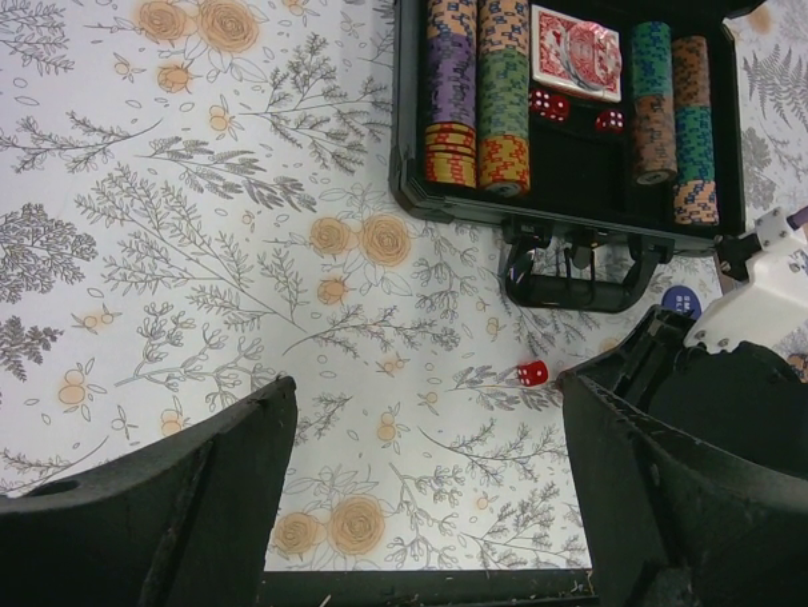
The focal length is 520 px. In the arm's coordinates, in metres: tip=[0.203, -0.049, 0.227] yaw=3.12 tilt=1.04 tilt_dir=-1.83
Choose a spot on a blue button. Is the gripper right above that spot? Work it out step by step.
Blue button: pixel (680, 299)
Going straight down, the gripper lands at: (307, 389)
Error right in the image ≈ 0.342 m
Error up in the image ≈ 0.083 m
Image right, in the arm's axes = (cos(yaw), sin(yaw)) = (cos(3.12), sin(3.12)) = (-1.000, 0.022)
Image up, in the arm's axes = (-sin(yaw), cos(yaw)) = (-0.022, -1.000)
Move = error right × image right + error up × image up = 0.342 × (-1.000, 0.022) + 0.083 × (-0.022, -1.000) = (-0.344, -0.075) m
New position = tip + move = (0.203, -0.049) + (-0.344, -0.075) = (-0.141, -0.124) m
Length of the move = √((-0.344)² + (-0.075)²) = 0.352 m
Lined up (within 0.02 m)? 0.352 ≥ 0.02, so no
